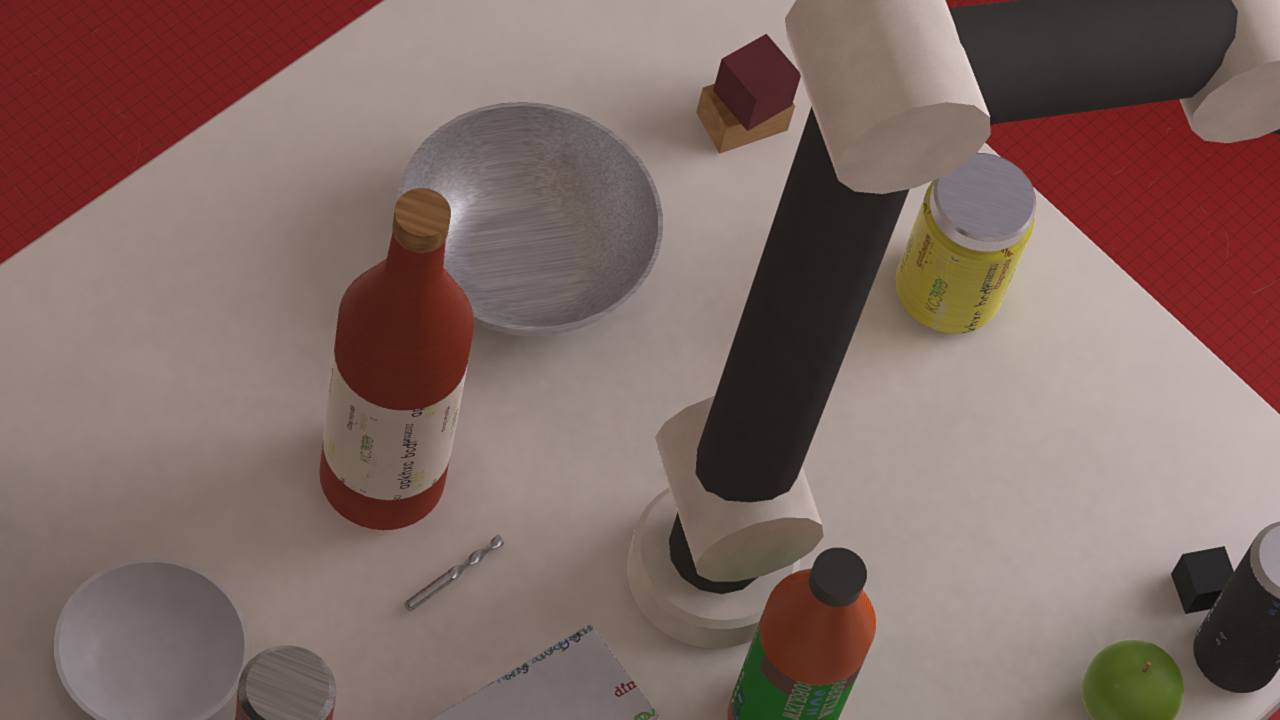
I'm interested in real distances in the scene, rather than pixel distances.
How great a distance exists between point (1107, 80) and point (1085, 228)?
1604 mm

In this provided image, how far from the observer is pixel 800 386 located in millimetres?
1933

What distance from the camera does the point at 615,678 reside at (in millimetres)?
2066

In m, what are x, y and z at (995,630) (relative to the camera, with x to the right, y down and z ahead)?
(0.214, 0.163, 2.201)

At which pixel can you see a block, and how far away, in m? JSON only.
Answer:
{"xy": [756, 82], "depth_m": 2.292}

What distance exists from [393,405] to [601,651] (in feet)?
0.603

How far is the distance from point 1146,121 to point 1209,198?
0.320 feet

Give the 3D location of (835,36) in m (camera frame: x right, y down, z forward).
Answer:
(0.091, -0.151, 1.706)

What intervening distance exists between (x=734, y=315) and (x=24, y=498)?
45.4cm

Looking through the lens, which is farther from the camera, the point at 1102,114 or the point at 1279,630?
the point at 1102,114

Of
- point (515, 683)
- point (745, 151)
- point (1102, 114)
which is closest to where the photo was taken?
point (515, 683)

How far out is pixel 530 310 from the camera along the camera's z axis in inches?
89.01

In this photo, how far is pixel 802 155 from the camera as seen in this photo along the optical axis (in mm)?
1779

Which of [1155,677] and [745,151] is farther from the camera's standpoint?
[745,151]

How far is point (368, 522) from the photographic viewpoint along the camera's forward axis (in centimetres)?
217.2

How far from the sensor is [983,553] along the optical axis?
2.225m

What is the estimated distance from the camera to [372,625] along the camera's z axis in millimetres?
2148

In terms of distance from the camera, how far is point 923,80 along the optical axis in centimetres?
168.6
